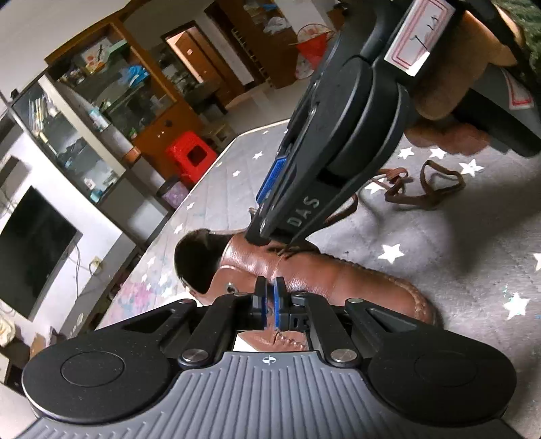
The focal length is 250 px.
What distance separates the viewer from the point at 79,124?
53.30 inches

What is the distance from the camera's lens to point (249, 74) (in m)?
4.403

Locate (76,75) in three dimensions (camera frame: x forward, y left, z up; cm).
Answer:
(151.7, 178.7, 136.4)

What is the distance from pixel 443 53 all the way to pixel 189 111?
2.668 meters

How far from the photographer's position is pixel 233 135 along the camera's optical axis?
96.20 inches

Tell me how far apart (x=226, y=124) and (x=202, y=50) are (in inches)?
125.49

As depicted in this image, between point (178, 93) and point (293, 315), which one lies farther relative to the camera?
point (178, 93)

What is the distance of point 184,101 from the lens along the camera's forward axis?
2.295 m

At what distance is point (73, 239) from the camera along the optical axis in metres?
1.699

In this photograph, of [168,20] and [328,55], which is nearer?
[328,55]

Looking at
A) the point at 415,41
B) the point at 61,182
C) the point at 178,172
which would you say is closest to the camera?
the point at 415,41

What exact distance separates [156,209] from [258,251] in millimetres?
2243

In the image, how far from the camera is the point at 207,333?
72 mm

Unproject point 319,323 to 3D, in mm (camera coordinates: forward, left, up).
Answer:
(80, -17, -35)

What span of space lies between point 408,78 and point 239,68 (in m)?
5.290

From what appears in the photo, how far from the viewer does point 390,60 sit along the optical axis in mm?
69

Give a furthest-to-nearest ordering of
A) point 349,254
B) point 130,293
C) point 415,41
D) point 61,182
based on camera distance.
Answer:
point 61,182 → point 130,293 → point 349,254 → point 415,41

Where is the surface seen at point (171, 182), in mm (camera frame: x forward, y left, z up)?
(2032, 834, 340)

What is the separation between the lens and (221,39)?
392.2 centimetres

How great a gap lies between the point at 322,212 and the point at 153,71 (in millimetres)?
2723

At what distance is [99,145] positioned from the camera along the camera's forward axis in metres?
1.494

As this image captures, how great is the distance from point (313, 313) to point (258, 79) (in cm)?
514.6

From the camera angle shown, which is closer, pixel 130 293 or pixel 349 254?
pixel 349 254
